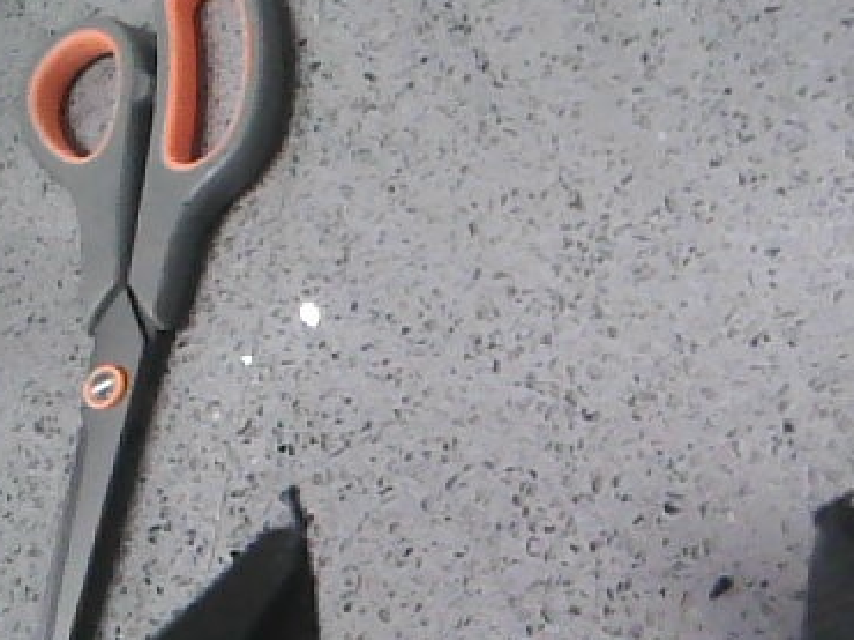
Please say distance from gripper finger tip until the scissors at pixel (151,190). approximately 203 mm
